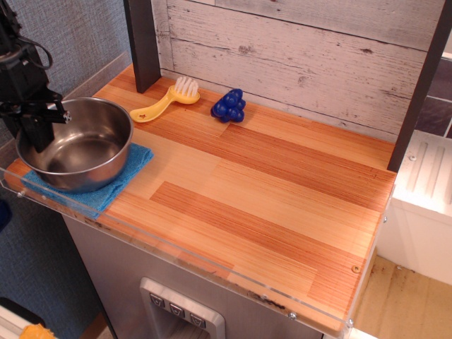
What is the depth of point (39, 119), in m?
0.444
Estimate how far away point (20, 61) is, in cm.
42.0
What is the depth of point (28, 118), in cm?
43.5
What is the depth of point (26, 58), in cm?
42.6
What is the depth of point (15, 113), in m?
0.449
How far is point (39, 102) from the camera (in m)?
0.442
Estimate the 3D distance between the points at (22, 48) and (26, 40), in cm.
1.7
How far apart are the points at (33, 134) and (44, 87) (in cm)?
5.0
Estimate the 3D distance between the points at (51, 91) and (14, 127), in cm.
6.0
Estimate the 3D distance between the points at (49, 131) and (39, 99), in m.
0.057
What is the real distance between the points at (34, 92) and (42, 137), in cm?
4.7
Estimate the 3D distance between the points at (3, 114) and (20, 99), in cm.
3.2
